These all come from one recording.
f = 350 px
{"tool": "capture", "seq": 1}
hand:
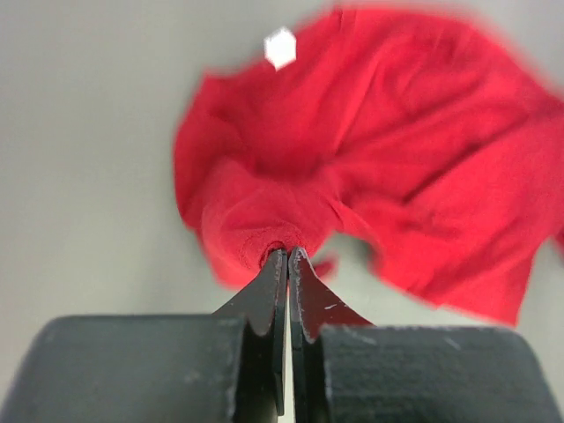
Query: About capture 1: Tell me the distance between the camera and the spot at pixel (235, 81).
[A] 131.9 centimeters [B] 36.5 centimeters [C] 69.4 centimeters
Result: B
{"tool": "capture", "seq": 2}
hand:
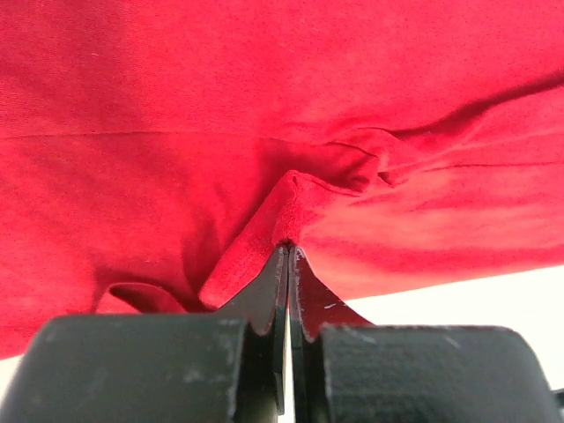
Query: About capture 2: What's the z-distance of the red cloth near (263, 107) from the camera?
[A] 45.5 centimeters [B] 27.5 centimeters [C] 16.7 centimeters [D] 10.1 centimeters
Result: C
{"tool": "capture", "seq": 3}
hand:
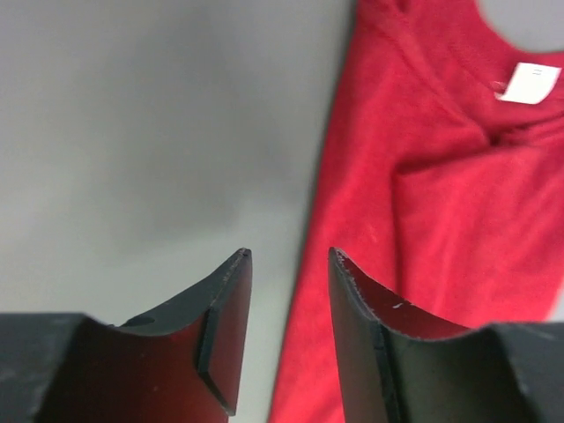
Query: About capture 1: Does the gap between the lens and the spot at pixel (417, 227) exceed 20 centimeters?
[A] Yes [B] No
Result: A
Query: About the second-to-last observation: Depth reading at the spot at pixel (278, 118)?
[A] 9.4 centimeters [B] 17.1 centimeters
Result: B
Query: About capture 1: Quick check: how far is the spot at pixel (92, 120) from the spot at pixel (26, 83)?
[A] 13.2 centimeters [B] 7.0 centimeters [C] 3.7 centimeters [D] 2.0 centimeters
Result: B
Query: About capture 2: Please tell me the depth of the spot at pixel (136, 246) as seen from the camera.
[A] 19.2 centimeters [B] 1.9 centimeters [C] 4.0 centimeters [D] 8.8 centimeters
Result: A
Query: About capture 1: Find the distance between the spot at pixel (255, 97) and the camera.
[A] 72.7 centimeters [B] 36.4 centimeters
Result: B
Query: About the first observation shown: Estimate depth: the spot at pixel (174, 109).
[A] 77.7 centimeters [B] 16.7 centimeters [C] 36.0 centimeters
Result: C
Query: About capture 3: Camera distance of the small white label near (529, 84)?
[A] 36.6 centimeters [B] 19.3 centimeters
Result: B
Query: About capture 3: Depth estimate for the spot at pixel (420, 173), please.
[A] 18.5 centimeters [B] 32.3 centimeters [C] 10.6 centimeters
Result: A
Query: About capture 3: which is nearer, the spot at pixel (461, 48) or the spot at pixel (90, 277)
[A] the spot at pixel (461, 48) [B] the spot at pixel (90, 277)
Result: B
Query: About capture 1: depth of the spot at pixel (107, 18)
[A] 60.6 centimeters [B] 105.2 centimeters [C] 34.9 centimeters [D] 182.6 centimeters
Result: C
